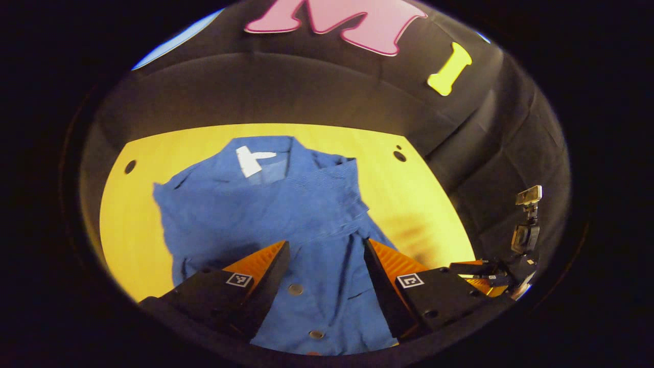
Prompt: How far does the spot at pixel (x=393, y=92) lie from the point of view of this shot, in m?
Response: About 0.360 metres from the camera.

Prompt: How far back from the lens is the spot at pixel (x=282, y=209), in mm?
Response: That's 281 millimetres.

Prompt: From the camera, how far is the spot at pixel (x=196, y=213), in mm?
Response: It's roughly 221 millimetres from the lens.

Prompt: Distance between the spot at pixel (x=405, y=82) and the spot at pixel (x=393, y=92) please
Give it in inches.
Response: The distance is about 2.2 inches.

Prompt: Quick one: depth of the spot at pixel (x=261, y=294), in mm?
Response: Approximately 71 millimetres.

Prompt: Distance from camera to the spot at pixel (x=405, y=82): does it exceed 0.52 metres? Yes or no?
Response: No.

